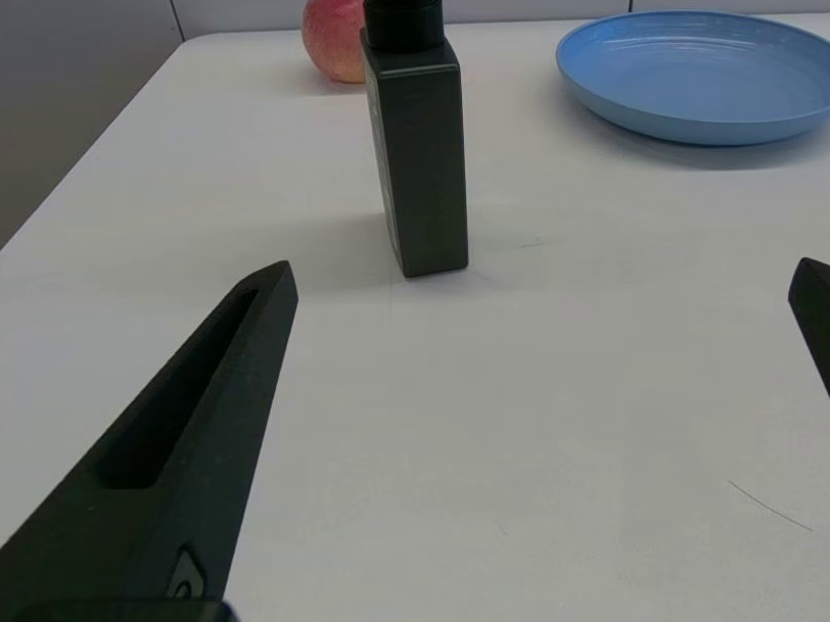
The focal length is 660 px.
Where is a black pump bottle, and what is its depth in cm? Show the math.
Pixel: (413, 70)
Opposite edges: (369, 107), (461, 107)
Apparent span = 461 − 369 = 92 px
True span ≈ 3.7 cm
Distance from the camera = focal length × true span / apparent span = 660 × 3.7 / 92 = 26.5 cm
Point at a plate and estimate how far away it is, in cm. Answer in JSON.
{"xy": [708, 78], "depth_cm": 47.7}
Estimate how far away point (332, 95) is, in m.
0.480
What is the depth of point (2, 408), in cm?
26.1
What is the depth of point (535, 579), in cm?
20.4
